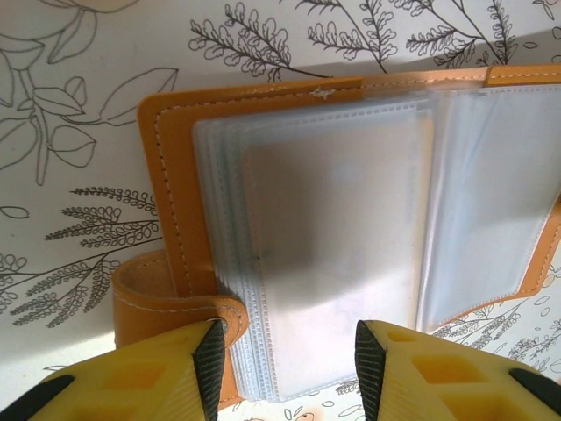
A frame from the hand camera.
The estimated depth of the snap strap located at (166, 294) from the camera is 3.7 inches.
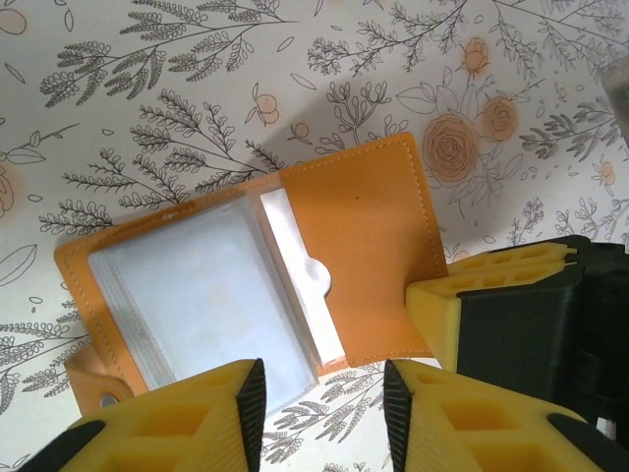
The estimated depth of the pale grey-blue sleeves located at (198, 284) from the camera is 6.4 inches.
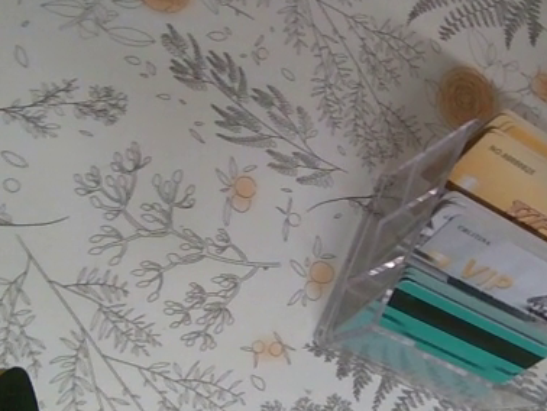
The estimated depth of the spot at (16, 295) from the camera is 9.6 inches.
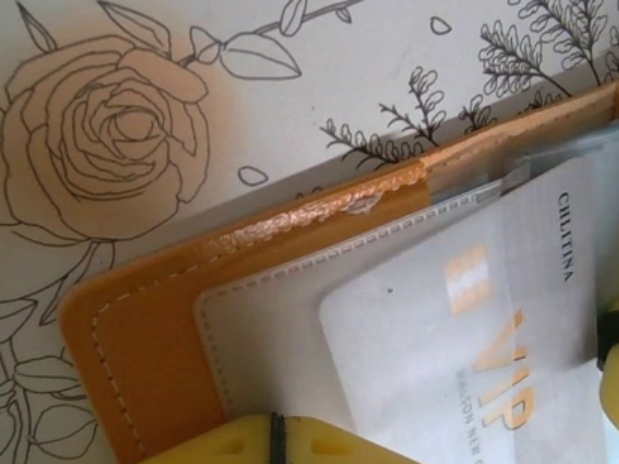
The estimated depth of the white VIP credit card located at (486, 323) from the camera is 4.1 inches.
